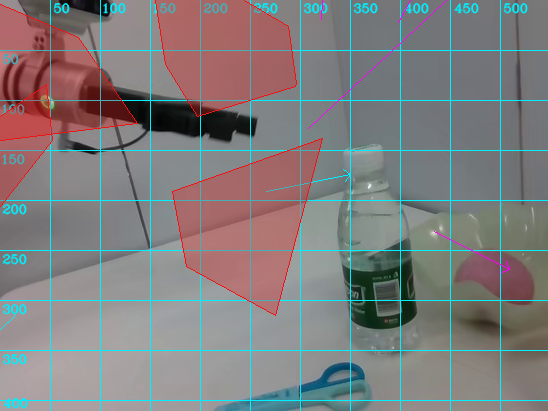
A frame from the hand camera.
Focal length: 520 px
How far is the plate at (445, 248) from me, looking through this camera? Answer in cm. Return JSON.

{"value_cm": 56.7}

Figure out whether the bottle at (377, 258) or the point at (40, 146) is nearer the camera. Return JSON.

{"value": "bottle at (377, 258)"}

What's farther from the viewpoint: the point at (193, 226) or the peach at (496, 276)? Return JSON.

{"value": "point at (193, 226)"}

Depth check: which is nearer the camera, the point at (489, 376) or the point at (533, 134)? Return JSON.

{"value": "point at (489, 376)"}

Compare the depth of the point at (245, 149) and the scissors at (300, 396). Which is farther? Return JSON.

{"value": "point at (245, 149)"}

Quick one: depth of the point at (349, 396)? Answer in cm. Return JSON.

{"value_cm": 40.4}

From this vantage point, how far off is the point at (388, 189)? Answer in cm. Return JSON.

{"value_cm": 42.5}

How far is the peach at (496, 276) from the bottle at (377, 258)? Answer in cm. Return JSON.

{"value_cm": 10.8}

